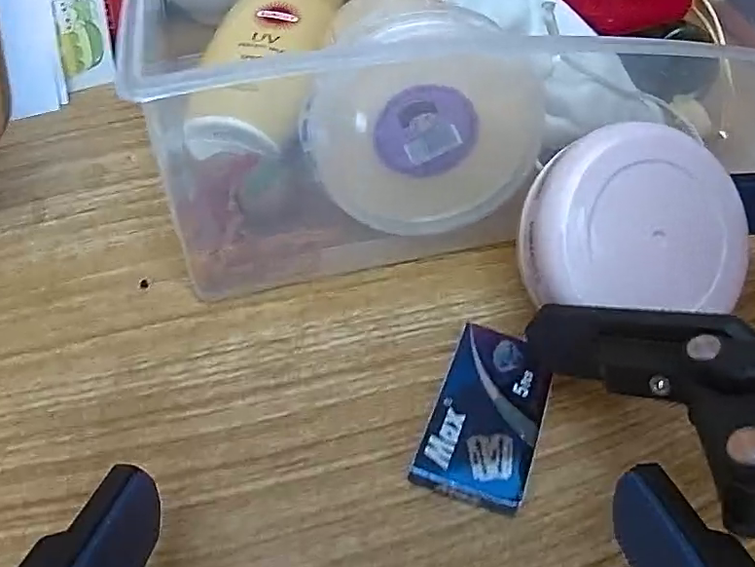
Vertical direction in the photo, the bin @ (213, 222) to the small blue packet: down.
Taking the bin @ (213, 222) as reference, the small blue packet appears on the right side in the photo.
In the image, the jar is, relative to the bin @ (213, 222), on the right.
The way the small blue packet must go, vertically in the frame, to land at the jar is up.
